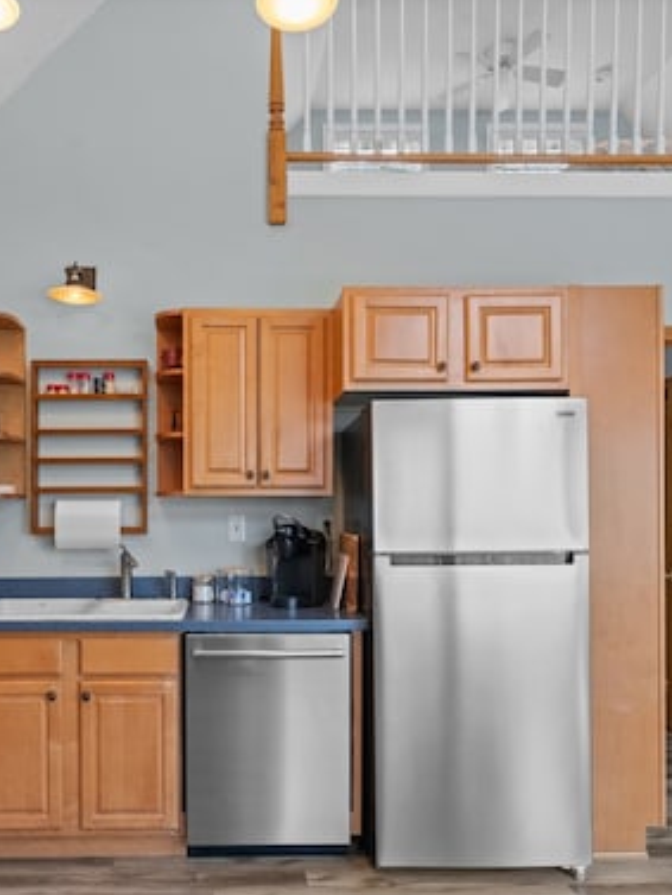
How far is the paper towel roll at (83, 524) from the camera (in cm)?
340.8
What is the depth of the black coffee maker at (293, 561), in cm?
327.5
